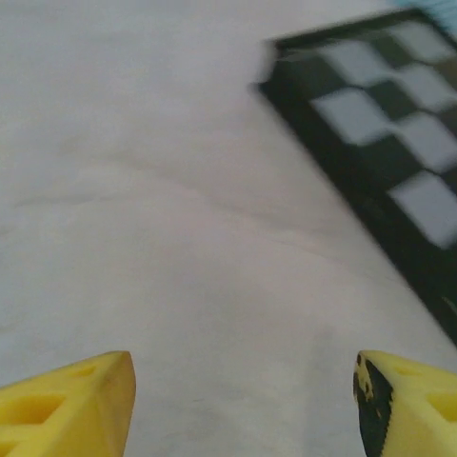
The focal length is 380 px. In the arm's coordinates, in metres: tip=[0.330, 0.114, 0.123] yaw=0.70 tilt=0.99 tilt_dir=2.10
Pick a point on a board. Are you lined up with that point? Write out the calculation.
Board: pixel (433, 162)
Spot straight below the gripper: (188, 405)
Error right in the image ≈ 0.149 m
Error up in the image ≈ 0.145 m
Image right, in the arm's axes = (cos(yaw), sin(yaw)) = (cos(0.70), sin(0.70)) = (0.765, 0.644)
Image up, in the arm's axes = (-sin(yaw), cos(yaw)) = (-0.644, 0.765)
Move = error right * image right + error up * image up = 0.149 * (0.765, 0.644) + 0.145 * (-0.644, 0.765) = (0.021, 0.207) m
Goal = tip + move = (0.330, 0.114) + (0.021, 0.207) = (0.351, 0.321) m
Length of the move = sqrt(0.021^2 + 0.207^2) = 0.208 m
Lined up (within 0.02 m)? 0.208 >= 0.02, so no
